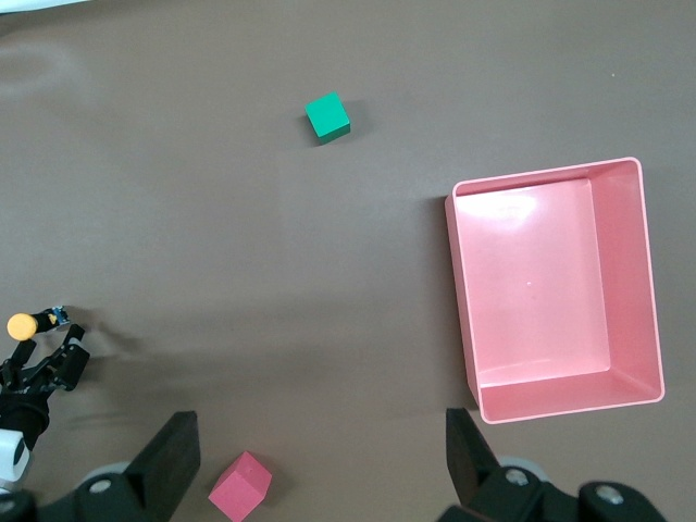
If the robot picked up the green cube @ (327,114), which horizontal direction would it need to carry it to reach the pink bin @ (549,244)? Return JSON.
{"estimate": "right"}

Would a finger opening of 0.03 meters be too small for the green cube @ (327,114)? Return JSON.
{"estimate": true}

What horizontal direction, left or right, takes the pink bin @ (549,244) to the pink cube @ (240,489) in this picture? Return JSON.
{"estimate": "left"}

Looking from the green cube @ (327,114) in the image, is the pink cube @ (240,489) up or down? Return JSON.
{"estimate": "down"}

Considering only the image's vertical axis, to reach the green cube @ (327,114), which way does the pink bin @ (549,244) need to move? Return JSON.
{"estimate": "up"}

